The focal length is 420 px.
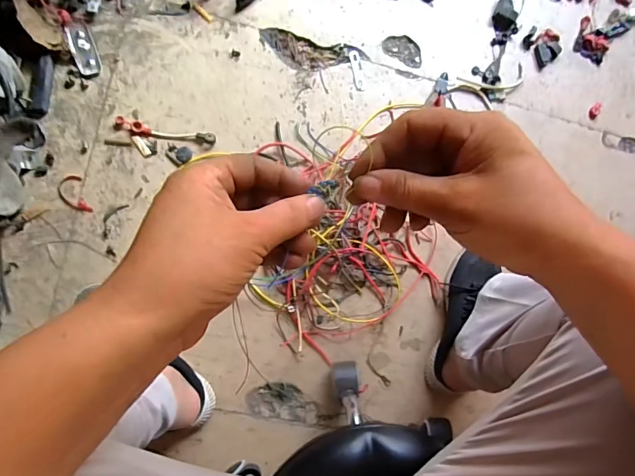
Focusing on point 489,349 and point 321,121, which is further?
point 321,121

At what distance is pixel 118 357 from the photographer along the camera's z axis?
0.19 meters

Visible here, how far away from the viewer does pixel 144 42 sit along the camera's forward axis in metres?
0.70

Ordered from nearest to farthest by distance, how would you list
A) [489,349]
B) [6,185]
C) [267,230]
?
[267,230] < [489,349] < [6,185]

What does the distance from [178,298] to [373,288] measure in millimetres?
501

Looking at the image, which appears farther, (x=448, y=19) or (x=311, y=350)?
(x=448, y=19)

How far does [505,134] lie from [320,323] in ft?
1.56

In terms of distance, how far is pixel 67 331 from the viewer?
181 millimetres

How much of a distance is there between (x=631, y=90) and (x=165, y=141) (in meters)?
0.81

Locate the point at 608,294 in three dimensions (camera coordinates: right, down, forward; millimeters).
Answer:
(147, 29, 199)

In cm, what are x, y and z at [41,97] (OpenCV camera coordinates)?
(-39.4, -19.8, 67.3)

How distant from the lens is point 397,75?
72.6 cm

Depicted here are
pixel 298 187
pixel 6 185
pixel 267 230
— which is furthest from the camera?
pixel 6 185

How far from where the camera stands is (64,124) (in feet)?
2.22

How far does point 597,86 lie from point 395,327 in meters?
0.57

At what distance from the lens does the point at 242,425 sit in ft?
2.10

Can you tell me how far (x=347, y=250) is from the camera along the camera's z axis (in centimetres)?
65.5

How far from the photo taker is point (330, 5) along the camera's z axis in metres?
0.73

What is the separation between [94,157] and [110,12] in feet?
0.73

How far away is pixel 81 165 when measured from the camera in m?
0.67

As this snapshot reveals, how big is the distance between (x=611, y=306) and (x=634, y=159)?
0.71 m

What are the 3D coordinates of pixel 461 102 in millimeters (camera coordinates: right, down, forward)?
(251, -229, 726)
